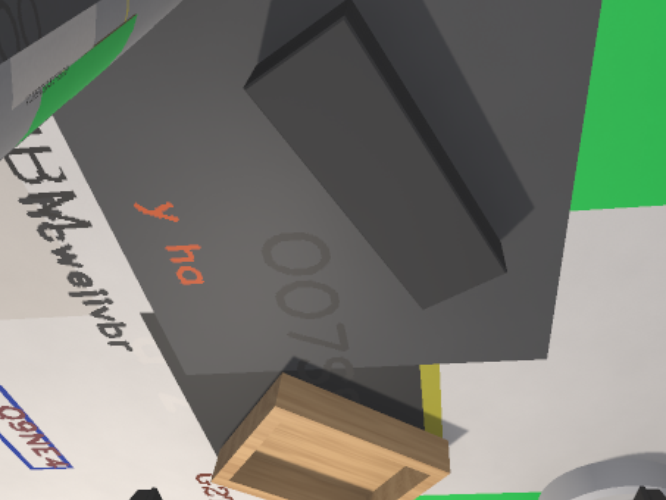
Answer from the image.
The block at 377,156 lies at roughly 17 centimeters from the camera.
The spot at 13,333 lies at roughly 27 centimeters from the camera.
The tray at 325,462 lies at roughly 31 centimeters from the camera.
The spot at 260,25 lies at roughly 18 centimeters from the camera.
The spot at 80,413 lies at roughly 31 centimeters from the camera.
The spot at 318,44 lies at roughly 16 centimeters from the camera.
